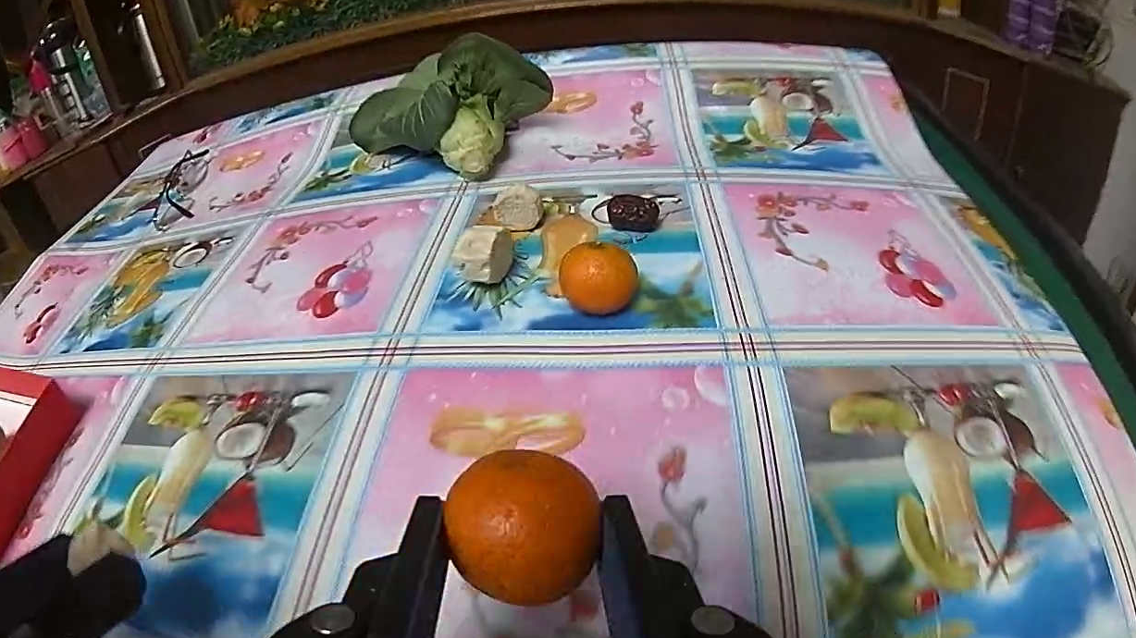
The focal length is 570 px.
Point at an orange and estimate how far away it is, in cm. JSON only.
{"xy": [522, 519], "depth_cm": 9.6}
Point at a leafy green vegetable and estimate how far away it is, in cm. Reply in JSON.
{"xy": [455, 105], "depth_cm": 31.6}
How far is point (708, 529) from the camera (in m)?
0.15
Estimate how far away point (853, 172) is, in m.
0.29
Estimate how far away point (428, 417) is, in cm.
19.9
